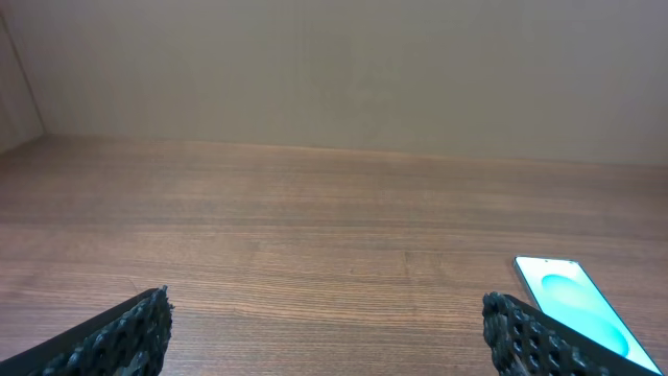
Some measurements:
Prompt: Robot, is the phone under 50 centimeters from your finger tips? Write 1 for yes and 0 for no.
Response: 1

